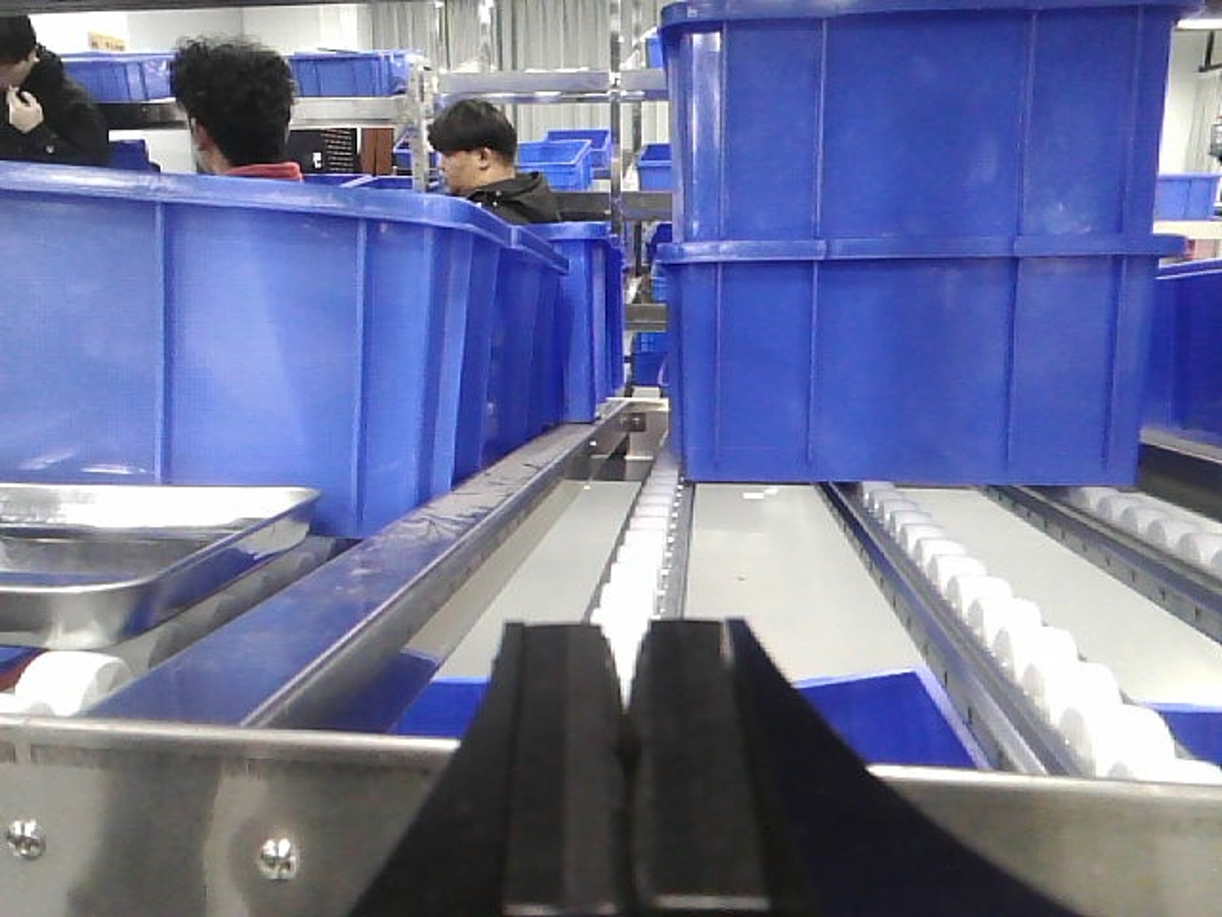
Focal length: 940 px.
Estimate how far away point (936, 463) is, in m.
0.708
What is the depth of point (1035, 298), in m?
0.672
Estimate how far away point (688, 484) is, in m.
0.733
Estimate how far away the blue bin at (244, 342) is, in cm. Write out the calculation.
Real span ≈ 14.5 cm
Edges: (233, 483), (257, 182)
Apparent span = √((257 - 233)² + (483 - 182)²) = 302 px
Distance = focal length · real span / apparent span = 940 · 14.5 / 302 = 45.1 cm
